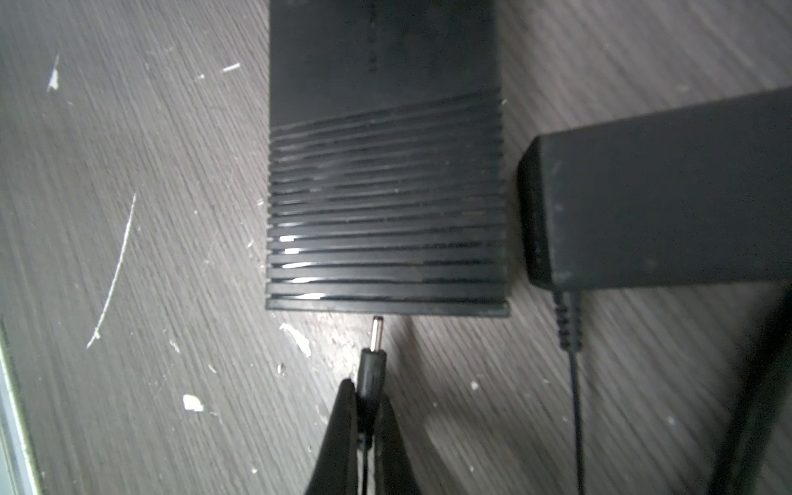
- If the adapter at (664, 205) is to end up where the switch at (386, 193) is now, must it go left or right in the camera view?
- Left
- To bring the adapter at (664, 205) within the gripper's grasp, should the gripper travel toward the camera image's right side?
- Yes
